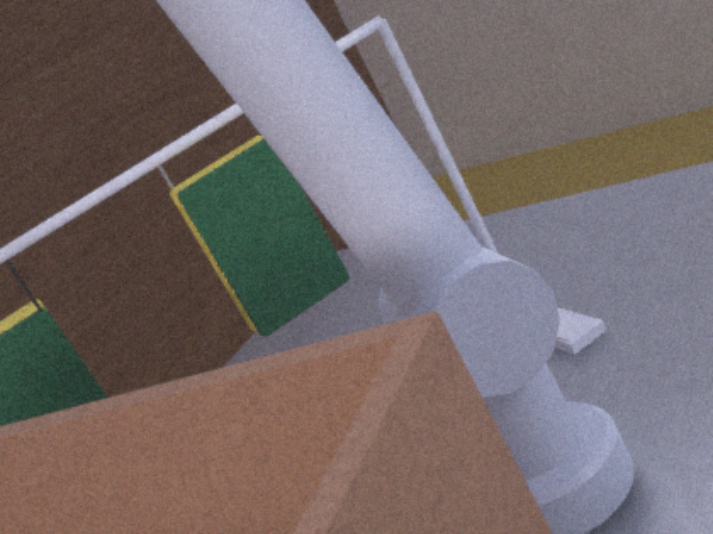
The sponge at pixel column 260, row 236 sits 26 inches from the camera.
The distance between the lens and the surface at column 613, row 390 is 26 inches.
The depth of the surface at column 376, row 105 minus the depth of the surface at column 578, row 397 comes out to -7 inches.
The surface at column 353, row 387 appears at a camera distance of 14 inches.
